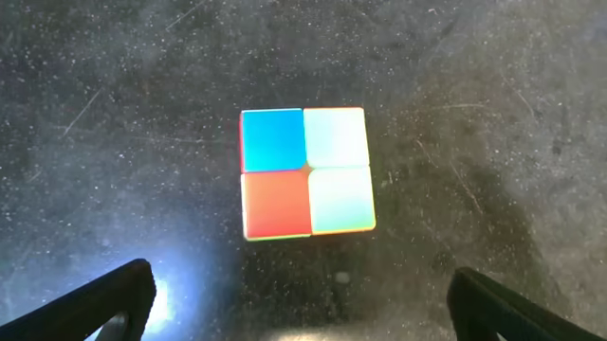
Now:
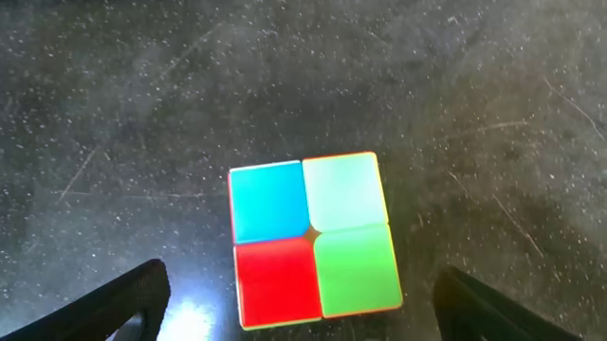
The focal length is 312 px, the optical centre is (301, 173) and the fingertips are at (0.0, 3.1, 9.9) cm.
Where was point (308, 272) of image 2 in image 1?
[302, 198]
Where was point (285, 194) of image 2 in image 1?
[288, 135]
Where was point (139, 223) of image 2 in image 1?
[142, 161]
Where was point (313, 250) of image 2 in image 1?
[307, 181]
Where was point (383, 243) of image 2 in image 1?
[364, 180]
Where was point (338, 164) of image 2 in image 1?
[333, 114]
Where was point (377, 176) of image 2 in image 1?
[364, 128]
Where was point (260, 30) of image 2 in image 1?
out of view
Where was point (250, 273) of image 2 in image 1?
[256, 195]
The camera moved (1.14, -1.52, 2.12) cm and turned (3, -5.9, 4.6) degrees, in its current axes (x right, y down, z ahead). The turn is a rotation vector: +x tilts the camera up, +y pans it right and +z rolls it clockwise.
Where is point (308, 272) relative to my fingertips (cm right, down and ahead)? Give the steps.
Same point in image 1: (302, 198)
Lens distortion: small
With the camera's turn undone = (302, 198) rotated by (-3, 5.9, -4.6) degrees = (337, 213)
Shift in y = 213 - 272 = -59 px
Pixels from centre = 213 - 173 = 40 px
Depth = (focal length * move down - pixels from centre * move ahead) / shift = (312 * (-1.52) - 40 * 2.12) / (-59) = (-474.24 - 84.8) / (-59) = -559.04 / (-59) = 9.5 cm
Right of the camera = (x - centre x) * depth / focal length = (308 - 301) * 9.5 / 312 = 0.2 cm
Down from the camera = (y - centre y) * depth / focal length = (272 - 173) * 9.5 / 312 = 3.0 cm
Offset = (right, down, depth) - fingertips = (0.2, 3.0, 9.5) - (0.0, 3.1, 9.9) = (0.2, -0.1, -0.4) cm
Between the fingers? yes
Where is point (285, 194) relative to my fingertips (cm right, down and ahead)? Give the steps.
Same point in image 1: (288, 135)
Lens distortion: small
With the camera's turn undone = (288, 135) rotated by (-3, 5.9, -4.6) degrees = (318, 151)
Shift in y = 151 - 194 = -43 px
Pixels from centre = 151 - 173 = -22 px
Depth = (focal length * move down - pixels from centre * move ahead) / shift = (312 * (-1.52) - (-22) * 2.12) / (-43) = (-474.24 - (-46.64)) / (-43) = -427.6 / (-43) = 9.9 cm
Right of the camera = (x - centre x) * depth / focal length = (285 - 301) * 9.9 / 312 = -0.5 cm
Down from the camera = (y - centre y) * depth / focal length = (194 - 173) * 9.9 / 312 = 0.7 cm
Offset = (right, down, depth) - fingertips = (-0.5, 0.7, 9.9) - (0.0, 3.1, 9.9) = (-0.5, -2.4, 0.0) cm
Between the fingers? no
